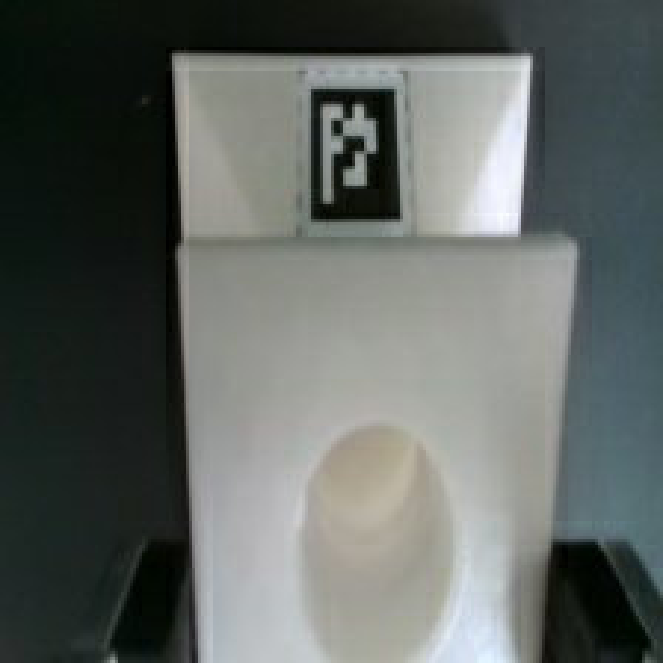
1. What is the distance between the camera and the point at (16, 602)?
approx. 14.3cm
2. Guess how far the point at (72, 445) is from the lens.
approx. 13.6cm
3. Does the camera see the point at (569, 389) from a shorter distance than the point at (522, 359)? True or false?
false
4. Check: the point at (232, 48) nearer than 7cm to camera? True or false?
false
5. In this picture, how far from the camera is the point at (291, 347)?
approx. 6.3cm
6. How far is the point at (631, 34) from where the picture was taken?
approx. 12.5cm
